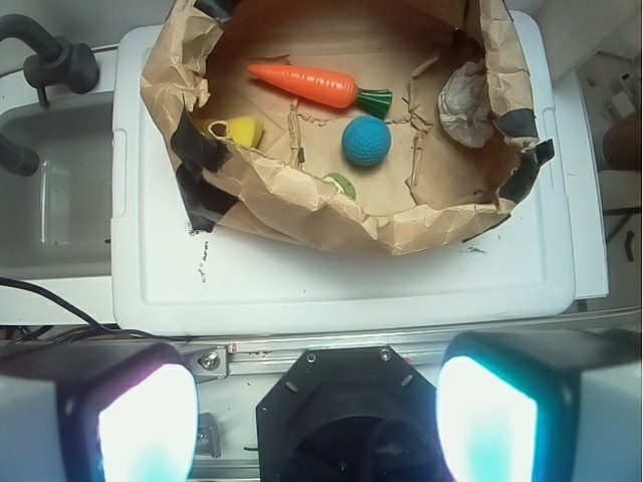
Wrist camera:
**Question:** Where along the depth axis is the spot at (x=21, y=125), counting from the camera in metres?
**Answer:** about 0.358 metres

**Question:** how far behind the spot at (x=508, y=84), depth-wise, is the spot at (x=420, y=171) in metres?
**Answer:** about 0.097 metres

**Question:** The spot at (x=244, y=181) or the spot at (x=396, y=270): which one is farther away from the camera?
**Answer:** the spot at (x=396, y=270)

